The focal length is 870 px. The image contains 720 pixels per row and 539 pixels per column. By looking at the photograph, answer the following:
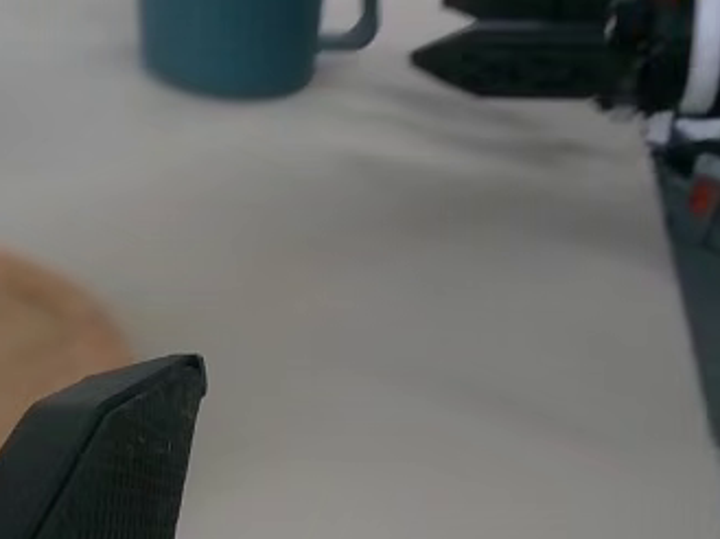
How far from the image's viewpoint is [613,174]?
1.220 feet

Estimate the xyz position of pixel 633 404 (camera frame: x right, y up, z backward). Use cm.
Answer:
(8.0, -3.9, -24.7)

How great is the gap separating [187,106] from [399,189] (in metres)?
0.098

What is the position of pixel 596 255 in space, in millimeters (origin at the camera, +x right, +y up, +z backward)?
(86, 5, -311)

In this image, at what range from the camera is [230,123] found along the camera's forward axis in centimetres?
35.5

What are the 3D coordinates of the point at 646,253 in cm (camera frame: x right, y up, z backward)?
(10.7, 0.6, -31.7)

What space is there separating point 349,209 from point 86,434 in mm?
242

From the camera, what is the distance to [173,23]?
0.357 metres

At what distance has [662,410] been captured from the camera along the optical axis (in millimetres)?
245

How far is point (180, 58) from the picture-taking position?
365 millimetres

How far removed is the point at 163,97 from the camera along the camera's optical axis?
0.368m

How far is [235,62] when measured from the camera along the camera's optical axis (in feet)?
1.181

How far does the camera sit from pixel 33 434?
0.075m

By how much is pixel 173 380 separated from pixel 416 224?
8.70 inches

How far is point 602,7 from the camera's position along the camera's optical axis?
1.199 feet

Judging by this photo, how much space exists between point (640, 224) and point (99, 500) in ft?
0.971
